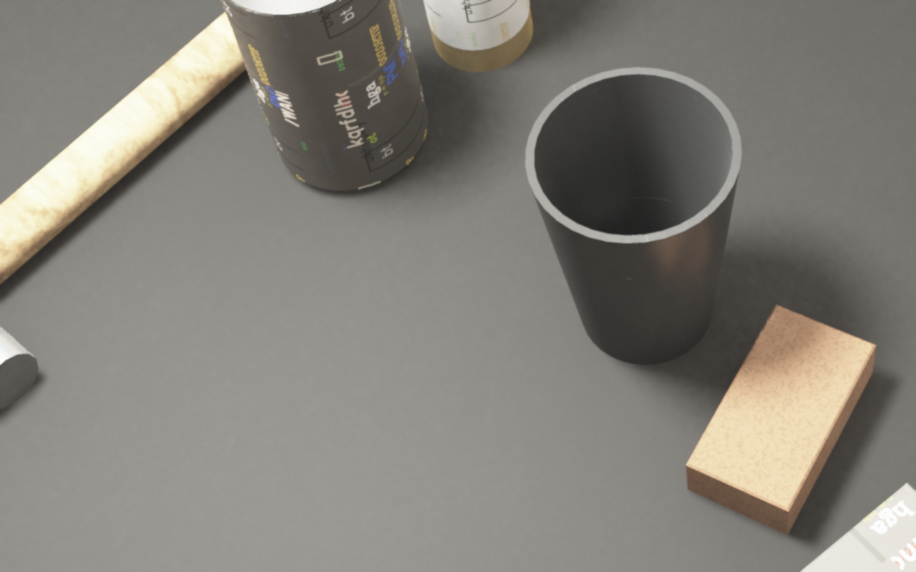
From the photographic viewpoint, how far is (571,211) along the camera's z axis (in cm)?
66.8

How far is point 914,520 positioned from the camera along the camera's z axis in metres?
0.610

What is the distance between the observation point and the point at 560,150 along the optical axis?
0.643 meters

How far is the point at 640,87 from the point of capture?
0.636m

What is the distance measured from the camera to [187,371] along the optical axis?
714 mm

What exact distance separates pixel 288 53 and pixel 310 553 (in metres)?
0.187

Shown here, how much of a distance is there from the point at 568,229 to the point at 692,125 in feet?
0.232

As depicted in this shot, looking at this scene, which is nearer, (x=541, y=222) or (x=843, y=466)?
(x=843, y=466)

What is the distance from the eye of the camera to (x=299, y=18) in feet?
2.138

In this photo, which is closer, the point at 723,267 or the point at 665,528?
the point at 665,528

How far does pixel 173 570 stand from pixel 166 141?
203 millimetres

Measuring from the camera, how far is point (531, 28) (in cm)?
77.8

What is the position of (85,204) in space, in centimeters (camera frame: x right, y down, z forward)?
(-15.7, -3.4, 75.1)

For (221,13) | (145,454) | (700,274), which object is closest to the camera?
(700,274)

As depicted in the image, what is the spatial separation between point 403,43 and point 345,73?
0.033 m

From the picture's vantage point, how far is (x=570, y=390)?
68.6 cm

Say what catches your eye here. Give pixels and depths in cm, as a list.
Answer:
- box [781,419]: 64.3 cm

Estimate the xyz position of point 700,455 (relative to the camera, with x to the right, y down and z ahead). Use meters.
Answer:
(0.087, 0.061, 0.640)
